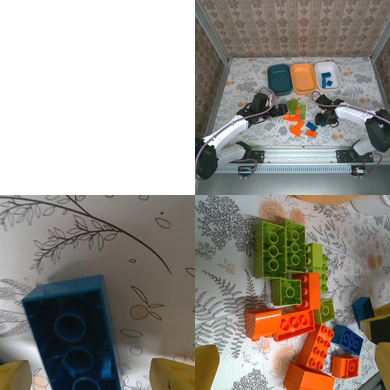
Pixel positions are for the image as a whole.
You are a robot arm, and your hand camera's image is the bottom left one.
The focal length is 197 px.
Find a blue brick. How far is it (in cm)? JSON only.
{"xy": [74, 346], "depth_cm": 8.3}
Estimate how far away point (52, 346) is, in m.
0.09
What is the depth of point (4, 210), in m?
0.09
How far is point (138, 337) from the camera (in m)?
0.10
